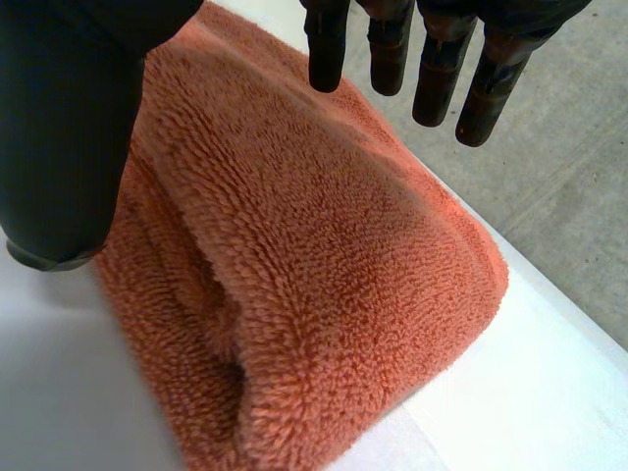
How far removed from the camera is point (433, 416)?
0.154m

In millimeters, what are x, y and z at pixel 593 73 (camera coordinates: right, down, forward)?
(412, -232, 558)

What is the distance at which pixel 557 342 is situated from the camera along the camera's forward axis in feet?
1.111

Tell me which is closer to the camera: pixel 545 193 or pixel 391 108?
pixel 545 193

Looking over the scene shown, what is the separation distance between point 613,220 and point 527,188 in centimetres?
12.1

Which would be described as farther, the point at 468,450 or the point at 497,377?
the point at 497,377

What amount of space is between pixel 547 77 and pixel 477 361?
1.852 ft

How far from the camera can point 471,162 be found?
664mm

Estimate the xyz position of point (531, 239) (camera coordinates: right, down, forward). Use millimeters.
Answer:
(347, 12, 604)

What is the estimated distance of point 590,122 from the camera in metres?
0.559

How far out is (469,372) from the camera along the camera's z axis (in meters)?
0.199

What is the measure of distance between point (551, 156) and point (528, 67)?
0.494 feet

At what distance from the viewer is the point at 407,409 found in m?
0.148

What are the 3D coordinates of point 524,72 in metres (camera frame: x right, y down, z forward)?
(0.343, -0.257, 0.615)

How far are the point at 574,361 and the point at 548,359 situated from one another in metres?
0.062

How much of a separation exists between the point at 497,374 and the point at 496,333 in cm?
5.4

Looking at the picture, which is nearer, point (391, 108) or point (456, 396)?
point (456, 396)

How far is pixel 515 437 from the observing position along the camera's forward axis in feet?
0.588

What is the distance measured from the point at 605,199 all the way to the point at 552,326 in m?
0.289

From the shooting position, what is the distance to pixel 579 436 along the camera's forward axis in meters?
0.221

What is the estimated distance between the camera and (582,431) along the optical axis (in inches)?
8.98

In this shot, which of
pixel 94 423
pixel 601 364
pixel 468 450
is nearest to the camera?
pixel 94 423

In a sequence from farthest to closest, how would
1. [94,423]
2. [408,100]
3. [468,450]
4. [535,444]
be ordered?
1. [408,100]
2. [535,444]
3. [468,450]
4. [94,423]
